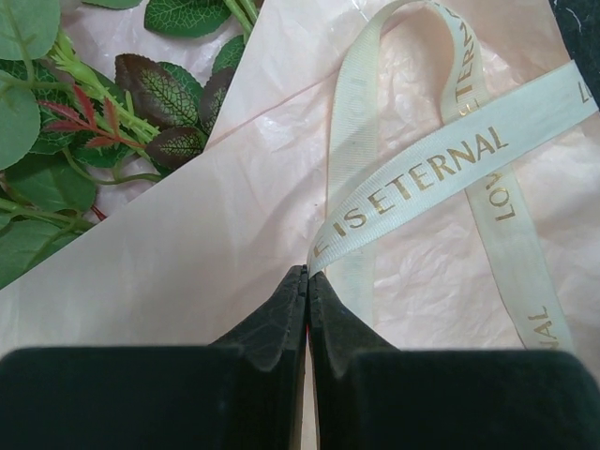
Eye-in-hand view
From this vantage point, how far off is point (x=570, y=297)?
About 8.0 in.
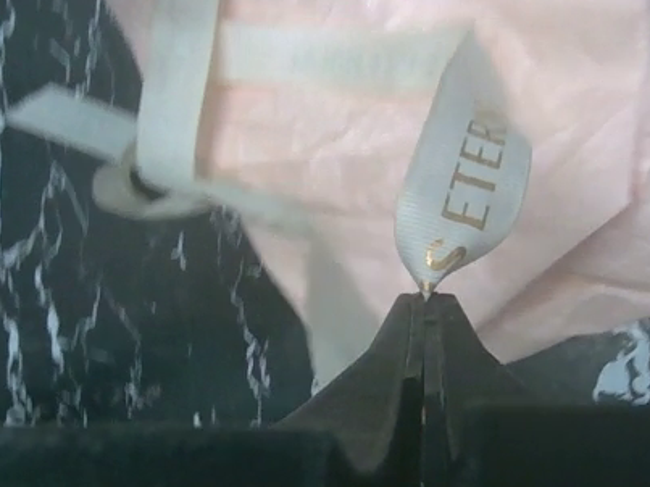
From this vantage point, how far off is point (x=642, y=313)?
About 10.3 in.
